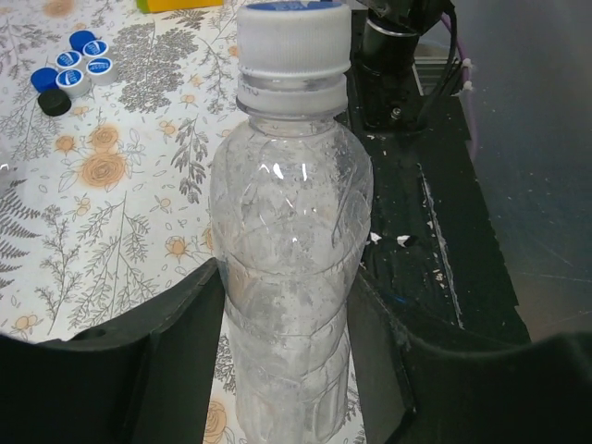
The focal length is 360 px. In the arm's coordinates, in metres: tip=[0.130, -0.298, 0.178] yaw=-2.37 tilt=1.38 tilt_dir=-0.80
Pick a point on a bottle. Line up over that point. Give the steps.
Bottle: at (290, 193)
Spot straight below the gripper: (285, 269)
Offset right in the image ≈ 0.001 m
Offset up in the image ≈ 0.002 m
Image right, in the arm's axes = (cos(yaw), sin(yaw)) = (cos(-2.37), sin(-2.37)) = (-0.717, -0.697)
Image up, in the arm's axes = (-sin(yaw), cos(yaw)) = (0.697, -0.717)
Move = offset right × image right + offset up × image up = 0.001 × (-0.717, -0.697) + 0.002 × (0.697, -0.717) = (0.001, -0.002) m
Target = tip + move = (0.130, -0.298) + (0.001, -0.002) = (0.131, -0.300) m
Distance to move = √(0.001² + (-0.002)²) = 0.002 m
Lined up already (within 0.02 m)? 0.002 < 0.02, so yes
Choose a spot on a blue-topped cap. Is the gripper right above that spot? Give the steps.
Blue-topped cap: at (43, 78)
Spot straight below the gripper: (285, 269)
Offset right in the image ≈ -0.269 m
Offset up in the image ≈ 0.274 m
Image right, in the arm's axes = (cos(yaw), sin(yaw)) = (cos(-2.37), sin(-2.37)) = (-0.717, -0.697)
Image up, in the arm's axes = (-sin(yaw), cos(yaw)) = (0.697, -0.717)
Move = offset right × image right + offset up × image up = -0.269 × (-0.717, -0.697) + 0.274 × (0.697, -0.717) = (0.384, -0.009) m
Target = tip + move = (0.130, -0.298) + (0.384, -0.009) = (0.514, -0.307) m
Distance to move = √(0.384² + (-0.009)²) = 0.384 m
Lined up (within 0.02 m)? 0.384 ≥ 0.02, so no
